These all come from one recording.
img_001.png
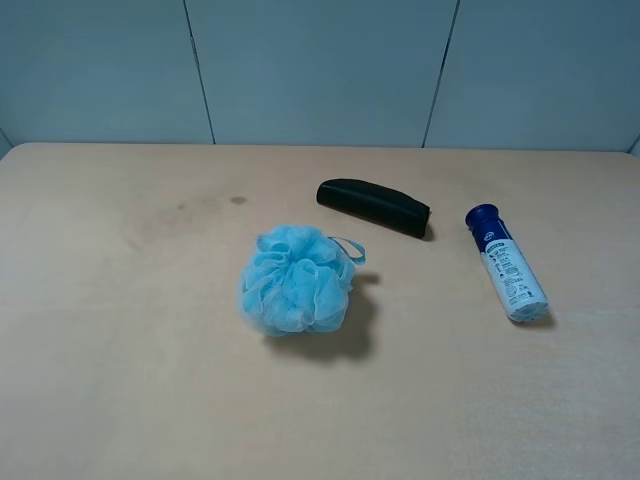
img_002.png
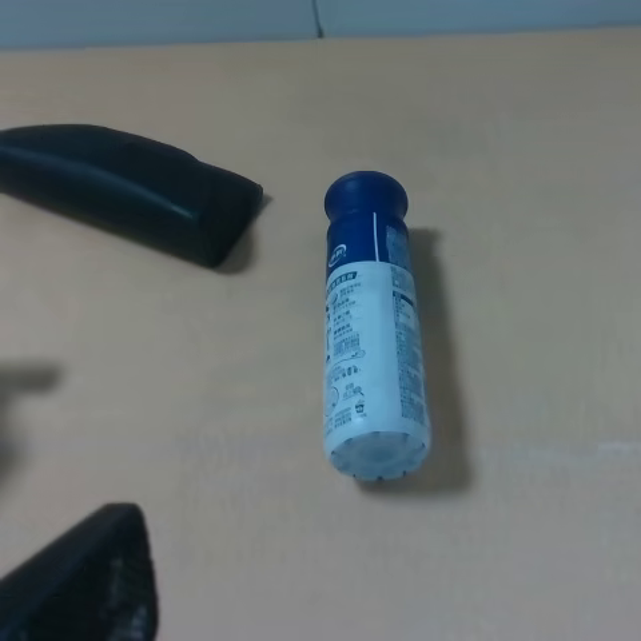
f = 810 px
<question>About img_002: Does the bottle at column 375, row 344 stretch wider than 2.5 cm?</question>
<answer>Yes.</answer>
